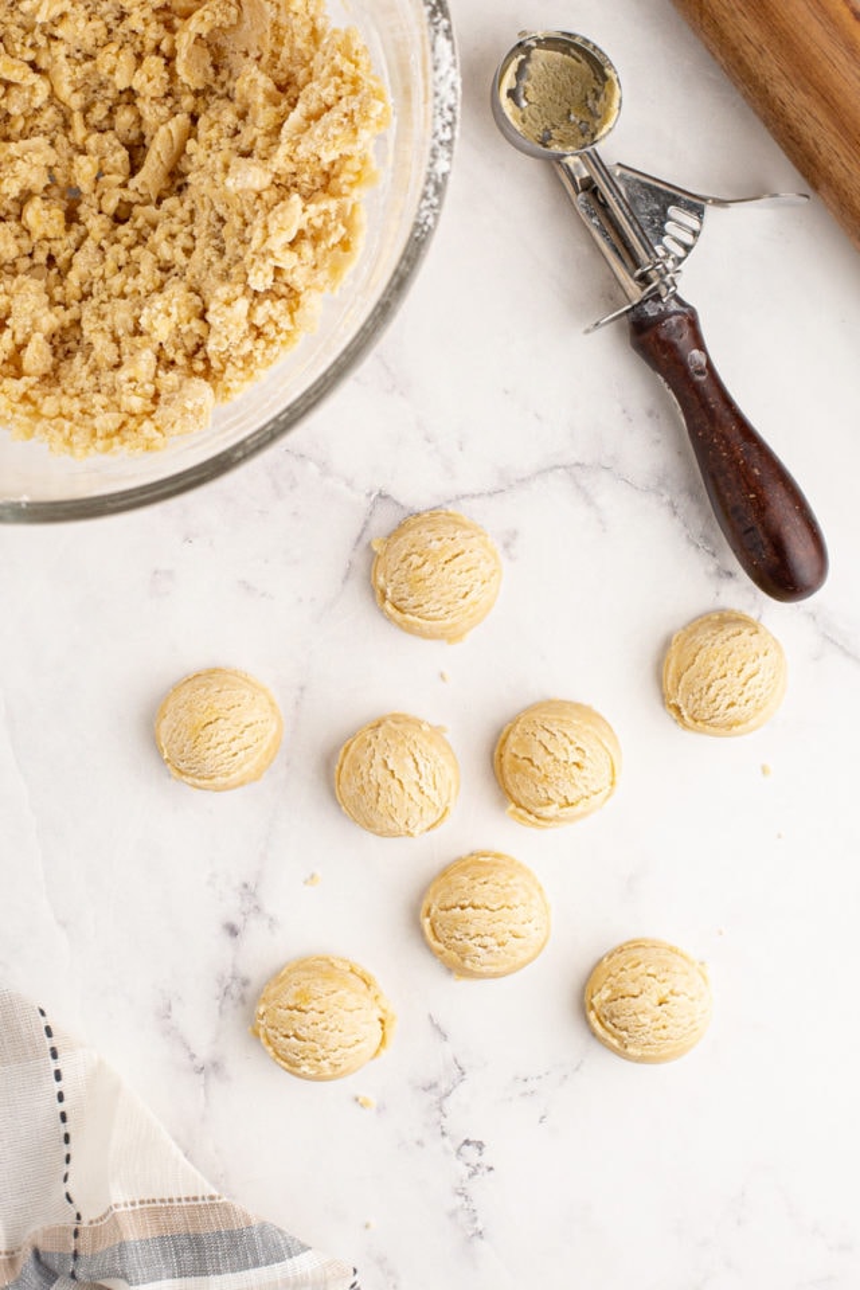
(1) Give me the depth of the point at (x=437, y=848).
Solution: Depth: 57.9 cm.
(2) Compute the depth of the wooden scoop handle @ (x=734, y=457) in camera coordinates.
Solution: It's 54.5 cm away.
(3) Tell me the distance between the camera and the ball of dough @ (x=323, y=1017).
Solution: The ball of dough @ (x=323, y=1017) sits about 55.9 cm away.
